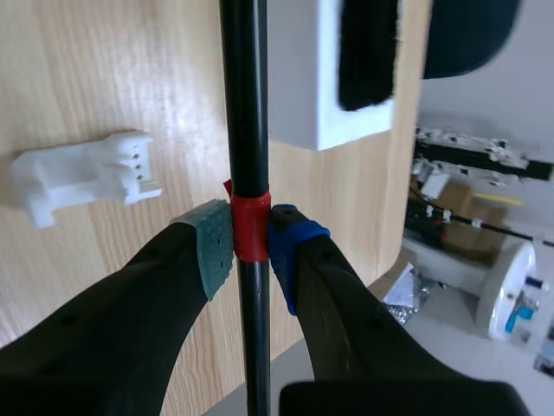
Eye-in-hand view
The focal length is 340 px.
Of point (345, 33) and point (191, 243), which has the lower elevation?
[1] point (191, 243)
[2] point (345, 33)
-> [2]
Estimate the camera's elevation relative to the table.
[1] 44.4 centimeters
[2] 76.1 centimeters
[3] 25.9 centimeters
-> [3]
